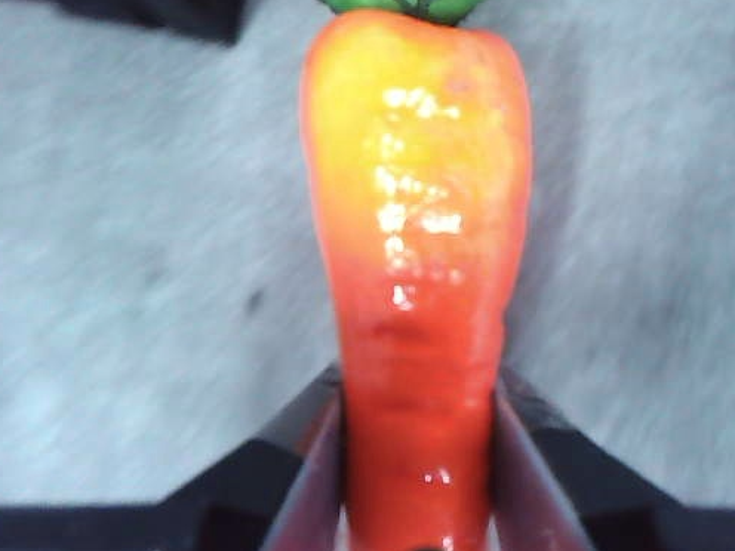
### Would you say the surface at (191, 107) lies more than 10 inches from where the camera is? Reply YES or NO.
NO

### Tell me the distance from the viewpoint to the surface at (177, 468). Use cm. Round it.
16 centimetres

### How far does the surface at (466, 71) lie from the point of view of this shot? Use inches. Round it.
4 inches

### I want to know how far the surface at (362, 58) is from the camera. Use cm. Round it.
10 centimetres

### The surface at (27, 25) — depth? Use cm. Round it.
17 centimetres

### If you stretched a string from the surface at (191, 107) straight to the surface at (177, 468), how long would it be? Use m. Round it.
0.08 metres

